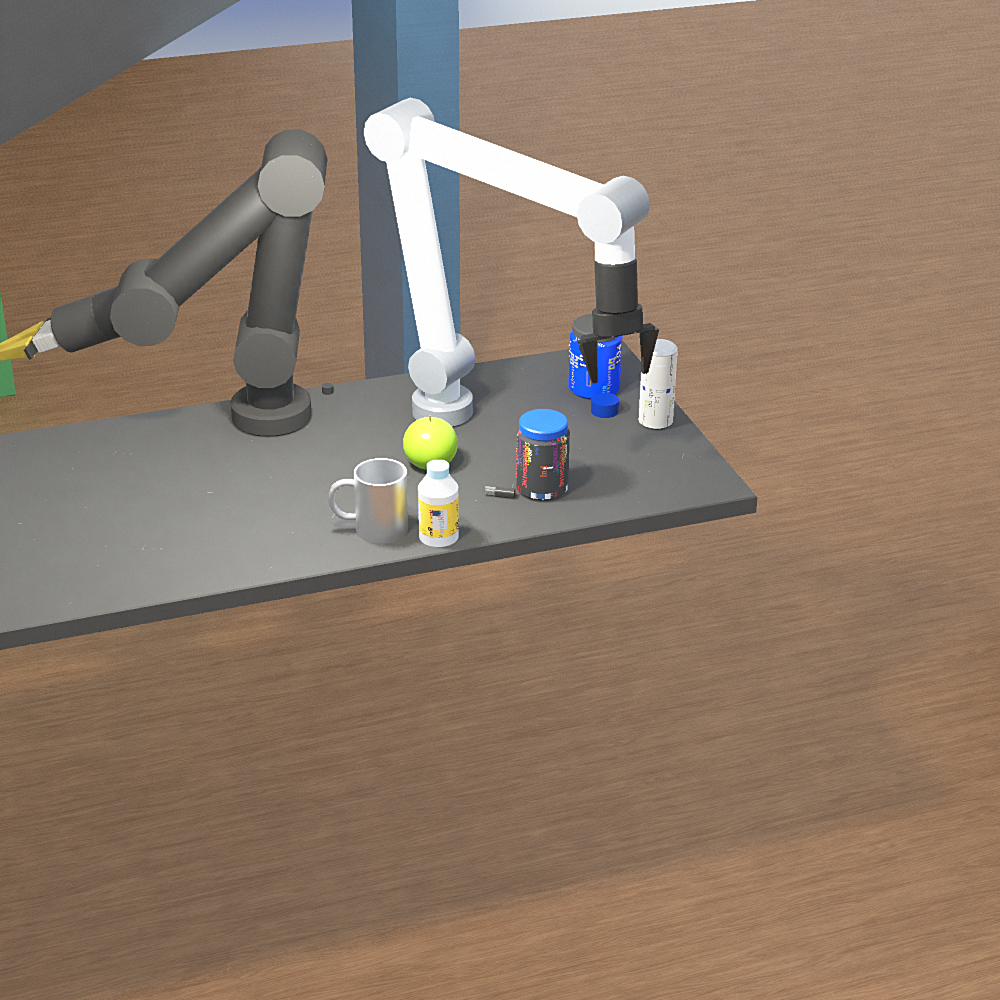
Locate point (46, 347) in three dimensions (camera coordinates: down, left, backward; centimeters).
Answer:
(-22.6, 67.1, -269.8)

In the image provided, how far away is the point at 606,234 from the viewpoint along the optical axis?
2.500m

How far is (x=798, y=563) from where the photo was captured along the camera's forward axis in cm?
400.8

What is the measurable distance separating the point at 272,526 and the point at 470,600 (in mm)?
1345

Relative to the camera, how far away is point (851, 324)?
500.5 cm

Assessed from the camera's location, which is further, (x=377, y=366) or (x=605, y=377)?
(x=377, y=366)

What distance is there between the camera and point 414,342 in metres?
4.242

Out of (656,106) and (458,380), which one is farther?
(656,106)

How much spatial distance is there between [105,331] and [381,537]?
52.9 centimetres

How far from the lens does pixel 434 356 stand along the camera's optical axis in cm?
274.9

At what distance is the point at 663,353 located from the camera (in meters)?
2.740

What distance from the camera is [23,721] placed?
3.526 metres

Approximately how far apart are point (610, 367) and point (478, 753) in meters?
0.933

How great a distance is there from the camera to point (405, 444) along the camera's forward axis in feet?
8.795

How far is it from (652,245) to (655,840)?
2.586 meters

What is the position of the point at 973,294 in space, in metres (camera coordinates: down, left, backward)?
(-0.583, -1.342, -5.171)

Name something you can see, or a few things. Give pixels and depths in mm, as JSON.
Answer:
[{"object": "plug", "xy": [500, 491], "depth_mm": 2634}, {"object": "mug", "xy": [377, 500], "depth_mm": 2499}]

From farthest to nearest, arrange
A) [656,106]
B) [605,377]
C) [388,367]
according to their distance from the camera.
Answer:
[656,106] > [388,367] > [605,377]
